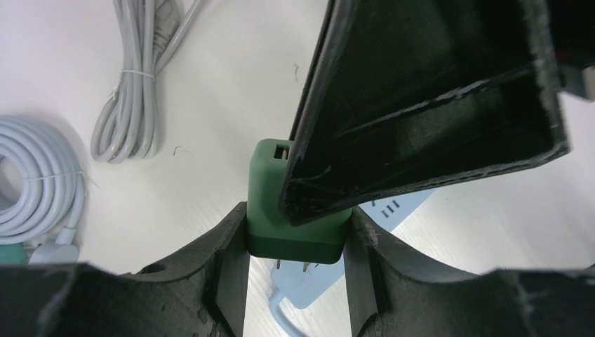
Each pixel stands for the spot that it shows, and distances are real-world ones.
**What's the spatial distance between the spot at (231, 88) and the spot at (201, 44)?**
It comes to 5.1 cm.

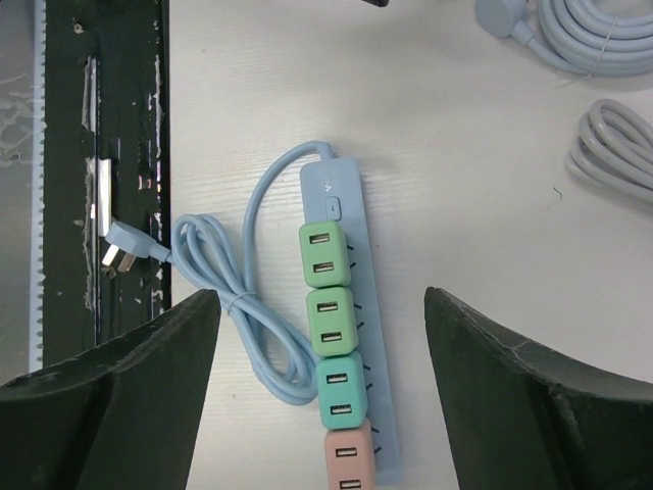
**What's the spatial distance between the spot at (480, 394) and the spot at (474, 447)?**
It comes to 1.4 cm.

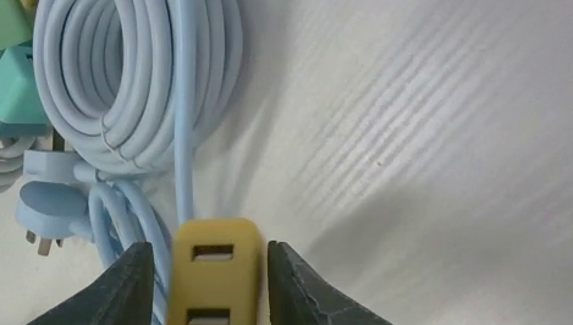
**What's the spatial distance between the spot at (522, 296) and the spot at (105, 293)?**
It comes to 13.1 cm.

